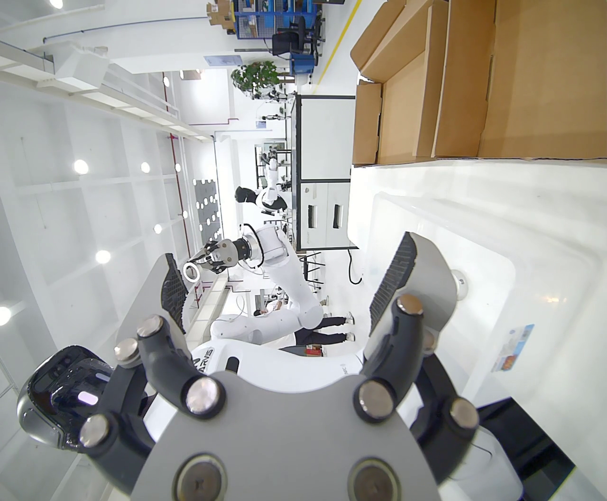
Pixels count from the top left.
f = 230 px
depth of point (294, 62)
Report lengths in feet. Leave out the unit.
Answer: 12.5
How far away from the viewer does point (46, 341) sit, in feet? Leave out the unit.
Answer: 10.0
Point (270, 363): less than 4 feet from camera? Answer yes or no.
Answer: yes
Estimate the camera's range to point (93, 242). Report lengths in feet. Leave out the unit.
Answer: 12.8
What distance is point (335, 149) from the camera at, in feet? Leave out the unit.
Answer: 3.3
